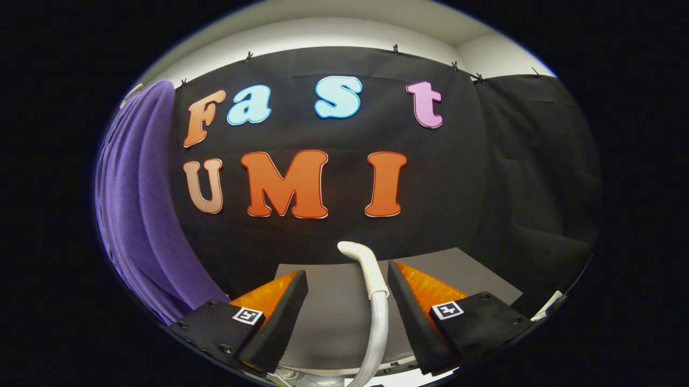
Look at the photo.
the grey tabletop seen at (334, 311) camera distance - 0.26 m
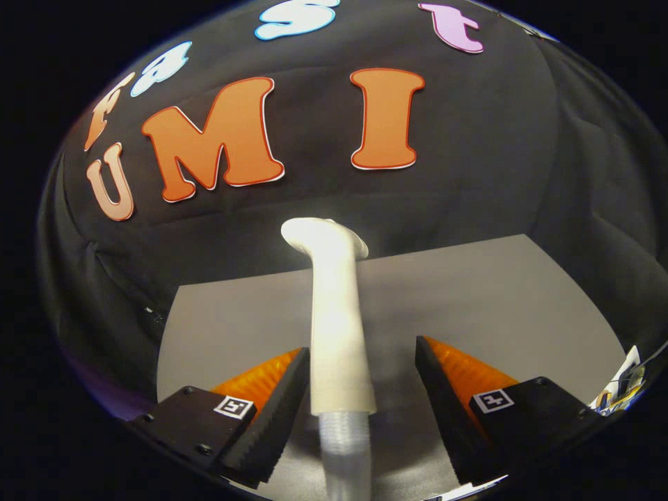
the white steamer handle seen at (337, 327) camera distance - 0.15 m
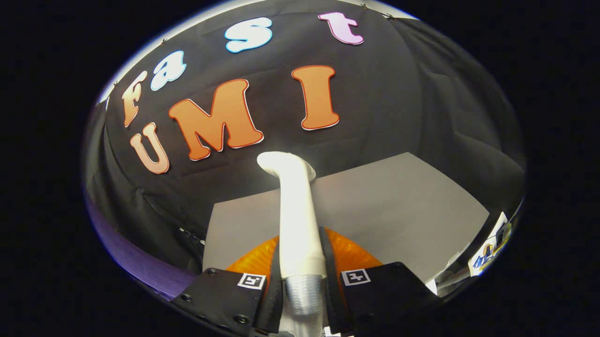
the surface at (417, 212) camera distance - 0.21 m
